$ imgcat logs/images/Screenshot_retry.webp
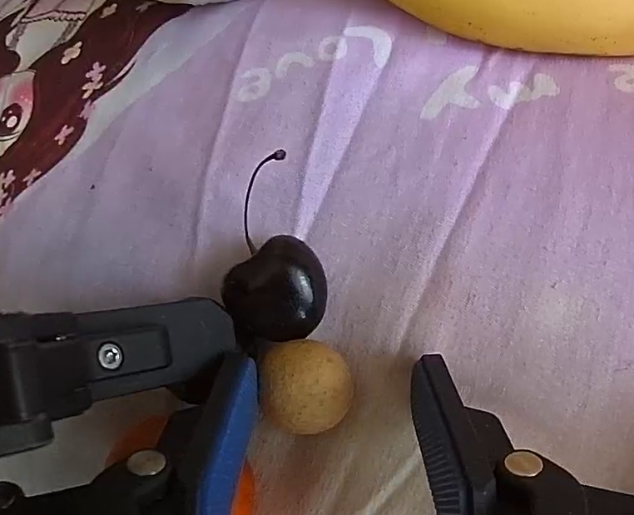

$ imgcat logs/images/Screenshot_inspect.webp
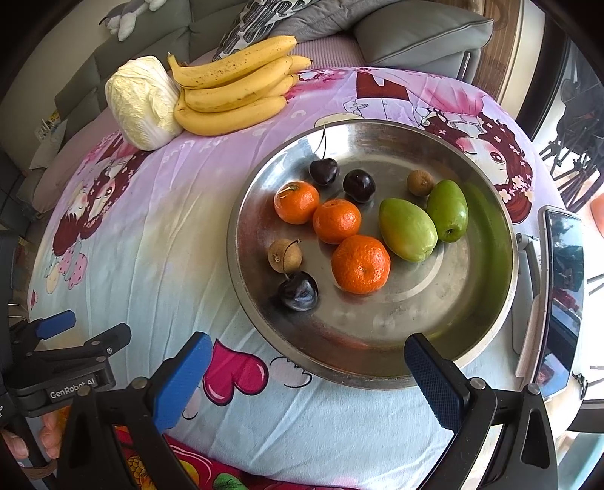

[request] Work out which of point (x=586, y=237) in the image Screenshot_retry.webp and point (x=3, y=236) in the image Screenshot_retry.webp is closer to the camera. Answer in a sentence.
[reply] Point (x=586, y=237) in the image Screenshot_retry.webp is closest.
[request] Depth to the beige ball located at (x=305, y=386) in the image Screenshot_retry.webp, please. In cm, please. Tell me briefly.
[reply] 12.0 cm, roughly.
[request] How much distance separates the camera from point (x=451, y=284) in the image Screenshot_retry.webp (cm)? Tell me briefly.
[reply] 13.2 cm.
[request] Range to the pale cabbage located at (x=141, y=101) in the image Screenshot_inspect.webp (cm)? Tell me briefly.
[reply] About 19.5 cm from the camera.
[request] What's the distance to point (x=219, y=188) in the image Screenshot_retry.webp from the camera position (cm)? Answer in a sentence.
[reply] It's about 16.5 cm away.
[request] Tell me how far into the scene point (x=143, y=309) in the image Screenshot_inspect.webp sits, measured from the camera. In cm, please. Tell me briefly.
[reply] Approximately 19.2 cm.
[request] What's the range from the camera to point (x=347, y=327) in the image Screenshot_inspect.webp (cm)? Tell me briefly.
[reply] Maybe 16.4 cm.
